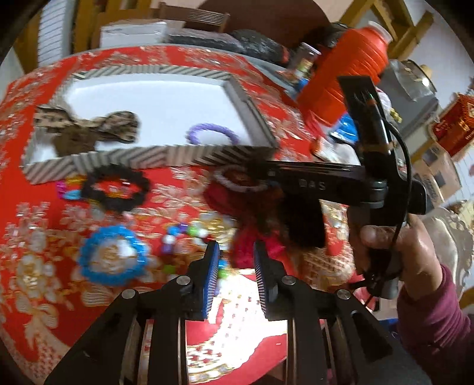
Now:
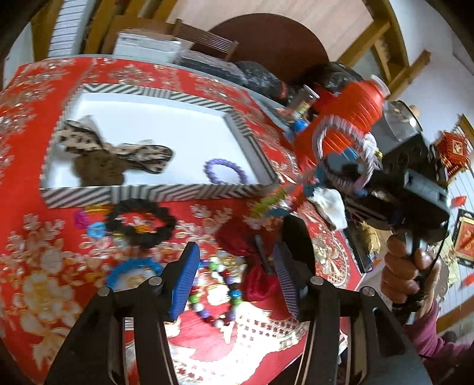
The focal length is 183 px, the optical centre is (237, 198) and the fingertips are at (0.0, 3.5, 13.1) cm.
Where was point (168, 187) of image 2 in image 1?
[141, 151]
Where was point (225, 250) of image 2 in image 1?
[211, 212]
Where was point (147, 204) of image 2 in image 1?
[121, 169]
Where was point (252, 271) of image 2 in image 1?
[244, 235]
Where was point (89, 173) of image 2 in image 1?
[63, 148]
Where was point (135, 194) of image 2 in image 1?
[106, 160]
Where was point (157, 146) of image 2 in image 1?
[121, 113]
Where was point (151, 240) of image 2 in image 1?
[123, 205]
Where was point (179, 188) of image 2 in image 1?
[155, 152]
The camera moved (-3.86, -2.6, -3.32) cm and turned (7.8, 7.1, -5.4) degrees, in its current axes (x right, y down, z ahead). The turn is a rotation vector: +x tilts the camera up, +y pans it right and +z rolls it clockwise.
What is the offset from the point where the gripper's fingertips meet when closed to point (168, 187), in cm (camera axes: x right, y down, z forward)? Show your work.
Match in image 1: (141, 151)
Lens distortion: too large to triangulate
Estimated depth ≈ 17.7 cm
Right of the camera ≈ -7.1 cm
Down from the camera ≈ -1.2 cm
Offset = (right, down, depth) - fingertips = (-7.1, -1.2, 17.7) - (0.0, 3.5, 13.1) = (-7.1, -4.7, 4.6) cm
Between the fingers? no
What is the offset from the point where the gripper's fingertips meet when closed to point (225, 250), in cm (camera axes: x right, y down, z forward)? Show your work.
Match in image 1: (211, 212)
Lens distortion: small
With the camera's turn undone = (211, 212) rotated by (-7.8, -7.1, 5.4) degrees = (184, 234)
Parallax in x = 184 - 225 = -41 px
Pixels from centre = 184 - 237 = -53 px
Depth = (focal length × move right - pixels from centre × move ahead) / parallax = (183 × (-3.86) - (-53) × (-3.32)) / (-41) = (-706.38 - 175.96) / (-41) = -882.34 / (-41) = 21.5 cm
Right of the camera = (x - centre x) × depth / focal length = (225 - 237) × 21.5 / 183 = -1.4 cm
Down from the camera = (y - centre y) × depth / focal length = (250 - 198) × 21.5 / 183 = 6.1 cm
Offset = (right, down, depth) - fingertips = (-1.4, 6.1, 21.5) - (0.0, 3.5, 13.1) = (-1.4, 2.6, 8.4) cm
Between the fingers? no
